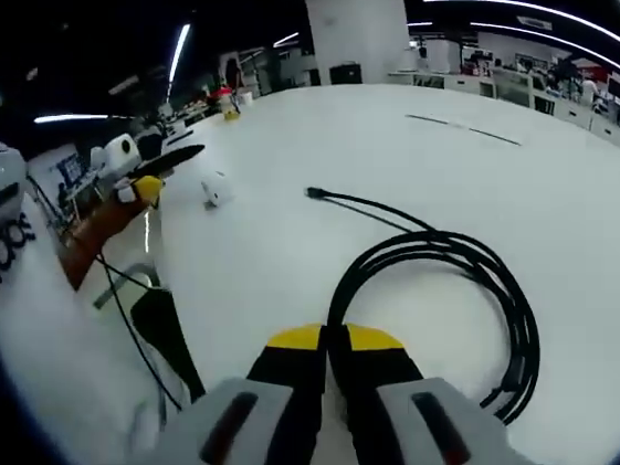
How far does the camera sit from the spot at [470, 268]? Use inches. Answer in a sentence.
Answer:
The spot at [470, 268] appears at a camera distance of 5.9 inches.
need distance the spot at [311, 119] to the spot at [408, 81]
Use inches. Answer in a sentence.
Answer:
Between the spot at [311, 119] and the spot at [408, 81], the distance is 101.3 inches.
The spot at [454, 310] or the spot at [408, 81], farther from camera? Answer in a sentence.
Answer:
Comparing the spot at [408, 81] and the spot at [454, 310], the more distant object is the spot at [408, 81].
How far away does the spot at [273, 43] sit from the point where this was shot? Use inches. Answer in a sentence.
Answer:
Looking through the camera, the spot at [273, 43] is about 160.9 inches away.
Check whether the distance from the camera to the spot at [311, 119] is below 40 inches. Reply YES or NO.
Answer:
YES
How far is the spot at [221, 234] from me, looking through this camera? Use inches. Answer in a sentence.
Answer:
The z-distance from the camera to the spot at [221, 234] is 10.5 inches.
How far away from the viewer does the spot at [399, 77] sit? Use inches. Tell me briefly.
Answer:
The depth of the spot at [399, 77] is 91.6 inches.
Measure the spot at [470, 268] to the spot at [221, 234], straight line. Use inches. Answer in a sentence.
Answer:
From the spot at [470, 268] to the spot at [221, 234] it is 10.3 inches.
